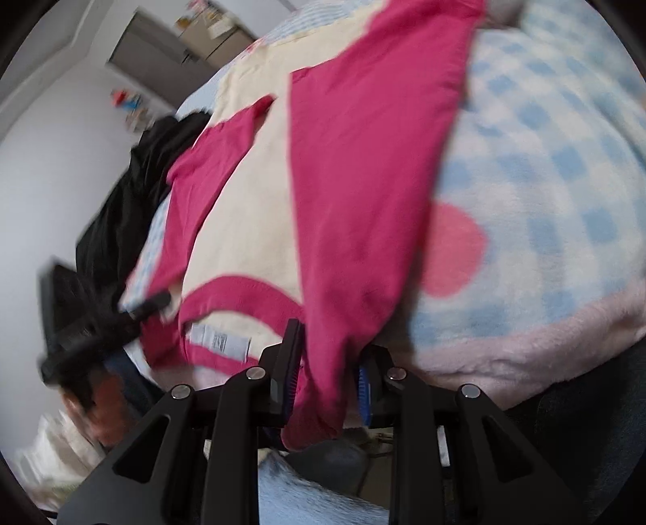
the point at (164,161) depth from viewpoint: 50.0 cm
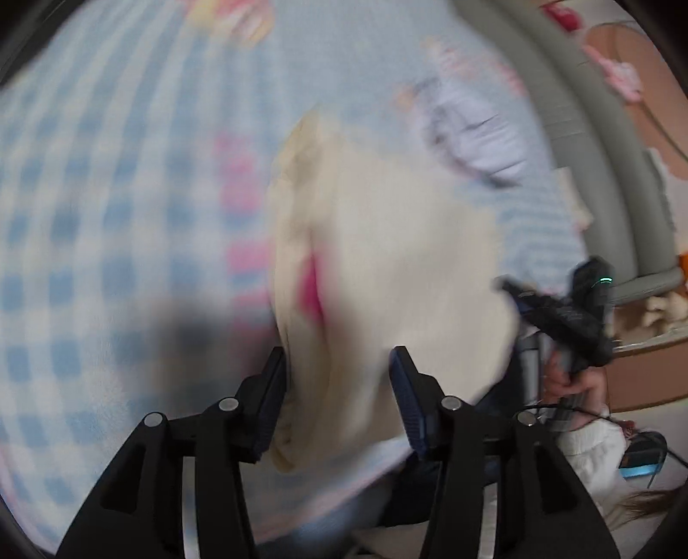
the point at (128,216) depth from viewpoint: 8.9 cm
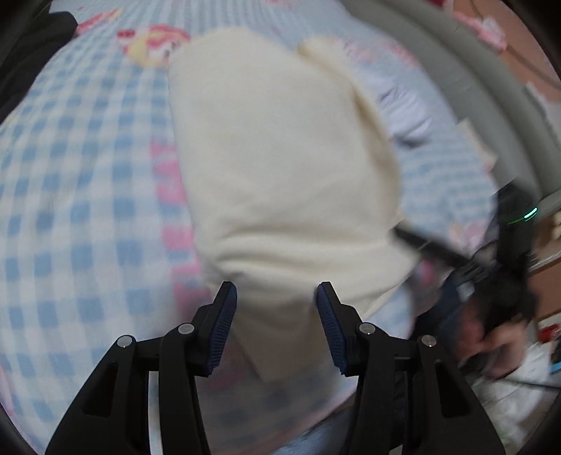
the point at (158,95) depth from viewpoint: 15.9 cm
